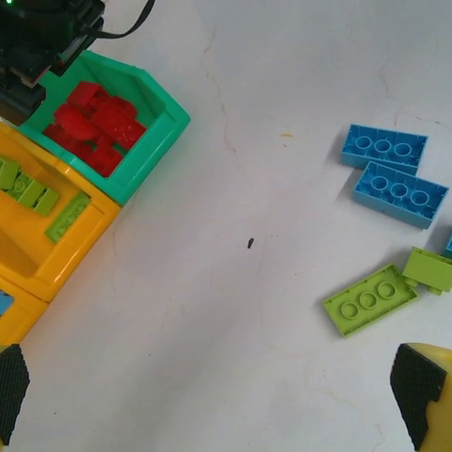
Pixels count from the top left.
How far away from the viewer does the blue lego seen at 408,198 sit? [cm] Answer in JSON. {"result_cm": 30.2}
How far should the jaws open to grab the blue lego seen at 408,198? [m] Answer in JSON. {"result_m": 0.036}
